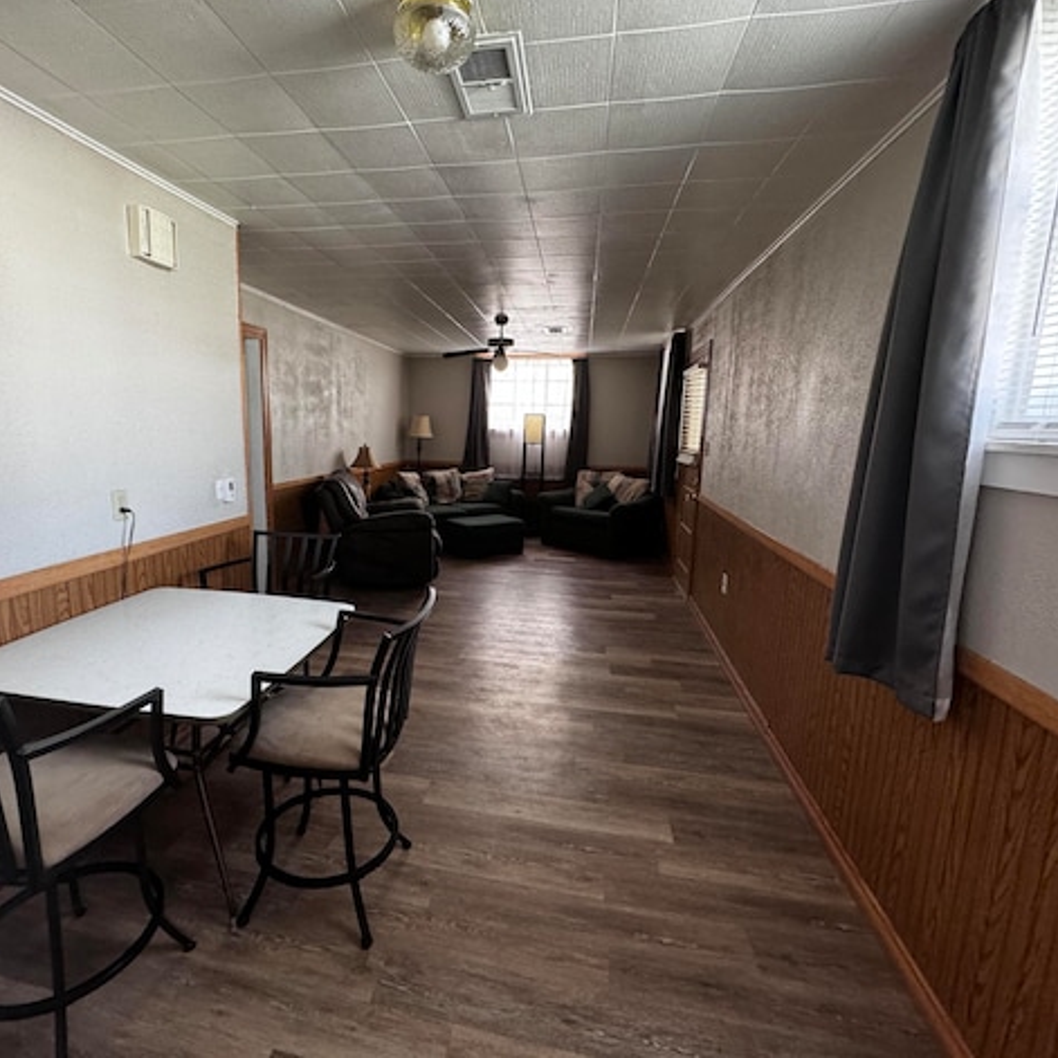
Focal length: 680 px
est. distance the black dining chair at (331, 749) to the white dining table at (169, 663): 0.45 m
